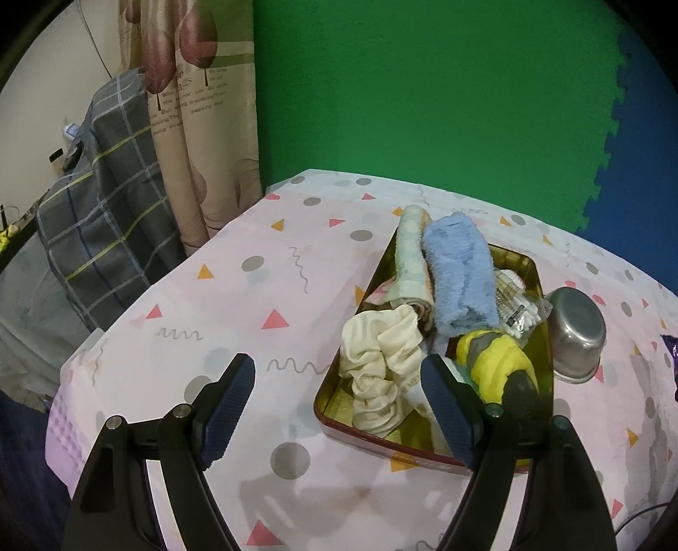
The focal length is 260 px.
- Is point (387, 160) or point (240, 447) the nearer one? Answer in JSON.
- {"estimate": "point (240, 447)"}
- Where along the depth axis is point (282, 245), counting from the camera, in centimeters? Answer in JSON.
- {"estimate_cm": 35.6}
- What distance is there between point (387, 160) and point (180, 340), in centimeters? Answer in JSON.
- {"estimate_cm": 48.7}
- How far off is point (180, 340) from whoever took this picture, in centimeters? Answer in JSON.
- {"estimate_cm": 24.7}
- Estimate how far from the lens point (352, 157) is. I need it in centimeters. Answer in JSON.
- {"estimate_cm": 52.0}
- How much extra depth does point (234, 271) have over point (399, 347), in centimeters? Answer in JSON.
- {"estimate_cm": 14.9}
- Distance between point (399, 347) and point (282, 245) please
I need it in centimeters. Answer in JSON.
- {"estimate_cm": 24.0}
- What's the as-the-crow-flies distance from point (234, 271) to point (352, 157), in centimeters? Answer in JSON.
- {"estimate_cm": 36.8}
